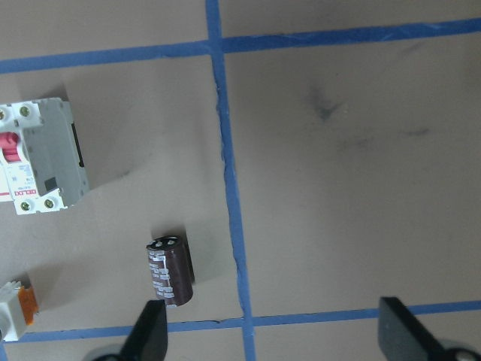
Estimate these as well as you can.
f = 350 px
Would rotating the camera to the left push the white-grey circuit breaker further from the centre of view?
No

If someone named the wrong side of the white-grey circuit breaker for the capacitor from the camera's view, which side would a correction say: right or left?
Right

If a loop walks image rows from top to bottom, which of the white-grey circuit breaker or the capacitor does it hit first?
The white-grey circuit breaker

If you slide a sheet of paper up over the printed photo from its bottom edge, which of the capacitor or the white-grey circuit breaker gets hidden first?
The capacitor

